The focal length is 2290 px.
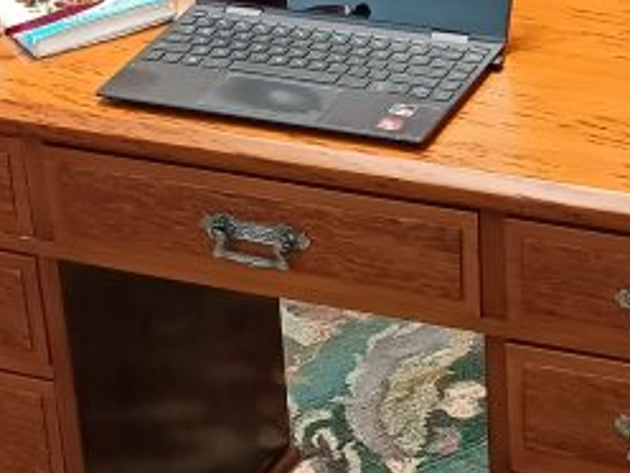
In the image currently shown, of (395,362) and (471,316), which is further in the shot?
(395,362)

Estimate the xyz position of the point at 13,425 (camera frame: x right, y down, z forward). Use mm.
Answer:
(-317, 199, 2407)

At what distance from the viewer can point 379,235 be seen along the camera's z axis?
81.6 inches

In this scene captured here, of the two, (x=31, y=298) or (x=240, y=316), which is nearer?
(x=31, y=298)

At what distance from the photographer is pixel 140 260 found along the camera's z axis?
2.21m

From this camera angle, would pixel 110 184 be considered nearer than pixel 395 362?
Yes

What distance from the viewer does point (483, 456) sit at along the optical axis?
2959 mm

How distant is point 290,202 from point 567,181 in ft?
0.91

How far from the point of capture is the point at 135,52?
2.28m

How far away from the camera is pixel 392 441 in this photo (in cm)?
302

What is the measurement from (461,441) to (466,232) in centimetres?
102

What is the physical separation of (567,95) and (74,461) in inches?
26.5

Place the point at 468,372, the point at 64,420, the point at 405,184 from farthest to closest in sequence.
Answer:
1. the point at 468,372
2. the point at 64,420
3. the point at 405,184

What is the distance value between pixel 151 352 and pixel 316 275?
0.44m

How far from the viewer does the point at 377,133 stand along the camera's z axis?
2056 millimetres

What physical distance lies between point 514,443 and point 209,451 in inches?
26.3

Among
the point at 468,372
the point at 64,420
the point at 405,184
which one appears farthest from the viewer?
the point at 468,372

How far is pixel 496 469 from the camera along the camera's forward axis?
2.15m

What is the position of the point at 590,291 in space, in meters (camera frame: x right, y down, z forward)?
(0.24, 0.05, 2.00)

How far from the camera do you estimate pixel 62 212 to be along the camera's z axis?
223 centimetres

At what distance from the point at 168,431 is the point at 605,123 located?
762 mm

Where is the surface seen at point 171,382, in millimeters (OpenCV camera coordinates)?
(-162, 165, 2584)

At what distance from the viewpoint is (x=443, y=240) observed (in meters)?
2.04
